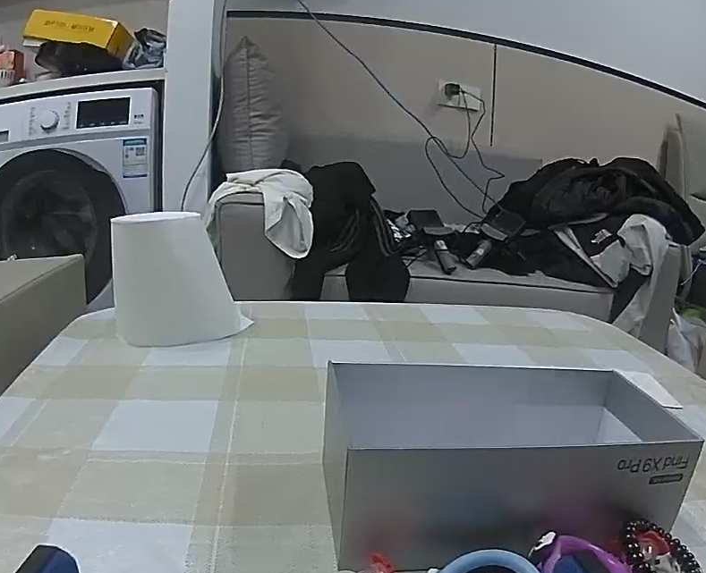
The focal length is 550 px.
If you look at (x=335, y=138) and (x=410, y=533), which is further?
(x=335, y=138)

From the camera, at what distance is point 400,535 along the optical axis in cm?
21.4

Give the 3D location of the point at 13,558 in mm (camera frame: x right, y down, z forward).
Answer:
(-156, 118, 194)

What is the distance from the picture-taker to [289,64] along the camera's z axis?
190.5 centimetres

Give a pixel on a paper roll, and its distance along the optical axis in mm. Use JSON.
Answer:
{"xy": [173, 279], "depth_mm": 488}

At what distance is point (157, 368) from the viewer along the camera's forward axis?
0.437 meters

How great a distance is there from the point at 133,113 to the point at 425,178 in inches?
40.41

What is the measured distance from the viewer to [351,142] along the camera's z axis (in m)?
1.914

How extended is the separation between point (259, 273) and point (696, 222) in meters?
1.437

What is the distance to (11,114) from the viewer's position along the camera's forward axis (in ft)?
4.180

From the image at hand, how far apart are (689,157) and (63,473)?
2578 millimetres

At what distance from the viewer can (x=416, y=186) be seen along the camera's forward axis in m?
1.952

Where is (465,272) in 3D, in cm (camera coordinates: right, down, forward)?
(29.7, -4.3, 144.3)

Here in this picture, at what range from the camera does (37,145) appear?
1.295m

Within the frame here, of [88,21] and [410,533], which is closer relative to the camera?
[410,533]

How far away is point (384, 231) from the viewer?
1.555 metres

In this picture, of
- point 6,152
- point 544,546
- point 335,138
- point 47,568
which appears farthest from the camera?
point 335,138

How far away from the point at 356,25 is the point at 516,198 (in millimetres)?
864
